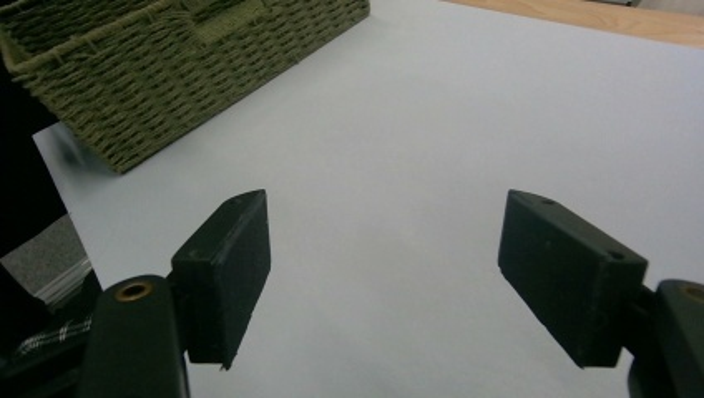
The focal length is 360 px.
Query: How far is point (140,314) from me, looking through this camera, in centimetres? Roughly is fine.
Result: 6 centimetres
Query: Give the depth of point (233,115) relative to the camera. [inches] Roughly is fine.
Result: 16 inches
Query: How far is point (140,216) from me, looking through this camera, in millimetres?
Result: 328 millimetres
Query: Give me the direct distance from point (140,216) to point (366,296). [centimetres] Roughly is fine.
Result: 23 centimetres
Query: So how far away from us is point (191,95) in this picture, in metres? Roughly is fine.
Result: 0.38 metres
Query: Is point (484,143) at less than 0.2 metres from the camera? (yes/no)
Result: no
